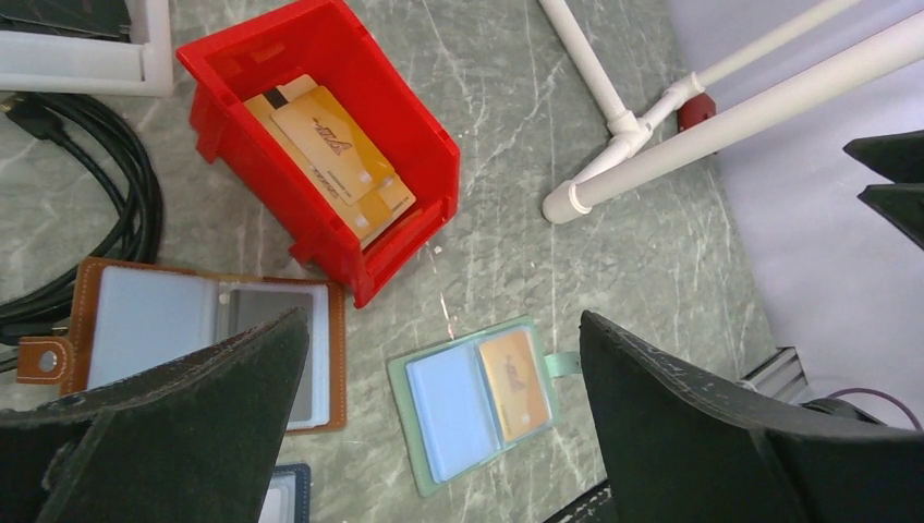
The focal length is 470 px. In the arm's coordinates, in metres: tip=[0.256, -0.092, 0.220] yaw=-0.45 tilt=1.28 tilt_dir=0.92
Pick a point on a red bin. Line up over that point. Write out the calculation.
Red bin: at (309, 38)
Going straight down, the gripper lands at: (275, 372)
Gap right in the picture ≈ -0.022 m (measured parallel to the ground, though from here the point appears right of the landing spot)
Gap up in the picture ≈ 0.224 m
Picture right, in the arm's axes = (cos(yaw), sin(yaw)) = (cos(-0.45), sin(-0.45)) = (0.900, -0.435)
Picture up, in the arm's axes = (-sin(yaw), cos(yaw)) = (0.435, 0.900)
Move = gap right · picture right + gap up · picture up = -0.022 · (0.900, -0.435) + 0.224 · (0.435, 0.900) = (0.078, 0.211) m
Target = tip + move = (0.256, -0.092) + (0.078, 0.211) = (0.334, 0.119) m
Length of the move = √(0.078² + 0.211²) = 0.225 m
Lined up before the move (within 0.02 m)? 0.225 ≥ 0.02, so no
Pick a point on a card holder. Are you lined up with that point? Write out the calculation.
Card holder: at (476, 402)
Going straight down, the gripper lands at: (275, 372)
Gap right in the picture ≈ 0.161 m
Gap up in the picture ≈ -0.013 m
Picture right, in the arm's axes = (cos(yaw), sin(yaw)) = (cos(-0.45), sin(-0.45)) = (0.900, -0.435)
Picture up, in the arm's axes = (-sin(yaw), cos(yaw)) = (0.435, 0.900)
Move = gap right · picture right + gap up · picture up = 0.161 · (0.900, -0.435) + (-0.013) · (0.435, 0.900) = (0.139, -0.082) m
Target = tip + move = (0.256, -0.092) + (0.139, -0.082) = (0.395, -0.174) m
Length of the move = √(0.139² + (-0.082)²) = 0.161 m
Lined up (within 0.02 m)? 0.161 ≥ 0.02, so no
